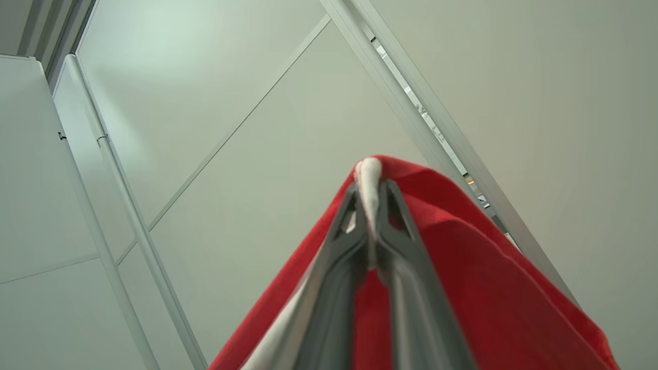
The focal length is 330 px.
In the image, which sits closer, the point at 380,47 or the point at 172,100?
the point at 380,47

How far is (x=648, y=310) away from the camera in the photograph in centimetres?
40.4

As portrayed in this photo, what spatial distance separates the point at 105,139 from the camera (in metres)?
1.07

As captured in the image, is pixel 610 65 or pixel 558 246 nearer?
pixel 610 65

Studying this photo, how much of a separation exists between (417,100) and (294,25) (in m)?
0.29

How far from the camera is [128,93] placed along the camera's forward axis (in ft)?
3.11

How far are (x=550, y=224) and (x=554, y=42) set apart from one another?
10.02 inches

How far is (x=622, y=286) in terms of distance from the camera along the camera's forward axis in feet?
1.36

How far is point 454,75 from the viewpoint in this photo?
1.569 feet

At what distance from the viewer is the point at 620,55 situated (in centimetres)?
36.6

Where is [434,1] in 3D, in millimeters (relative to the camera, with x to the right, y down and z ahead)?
(162, -283, 471)

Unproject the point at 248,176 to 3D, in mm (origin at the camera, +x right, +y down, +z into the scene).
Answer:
(-172, -19, 741)

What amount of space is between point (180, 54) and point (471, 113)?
2.254ft

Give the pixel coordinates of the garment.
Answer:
(469,271)

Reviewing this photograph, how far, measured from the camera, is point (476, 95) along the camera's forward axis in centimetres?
46.7

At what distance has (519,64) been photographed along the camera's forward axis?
428 millimetres

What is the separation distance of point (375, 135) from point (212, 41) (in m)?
0.44

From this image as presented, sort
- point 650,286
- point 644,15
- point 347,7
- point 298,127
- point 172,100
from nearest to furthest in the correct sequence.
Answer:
point 644,15 < point 650,286 < point 347,7 < point 298,127 < point 172,100
